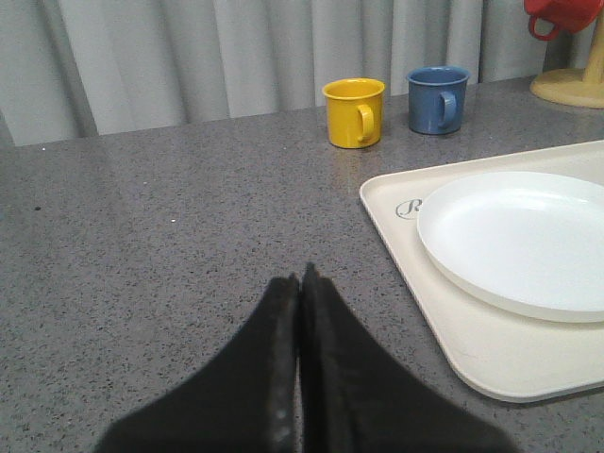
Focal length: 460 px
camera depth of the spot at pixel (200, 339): 13.0 inches
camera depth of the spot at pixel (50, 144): 27.5 inches
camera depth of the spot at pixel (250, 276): 15.2 inches
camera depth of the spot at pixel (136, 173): 23.0 inches
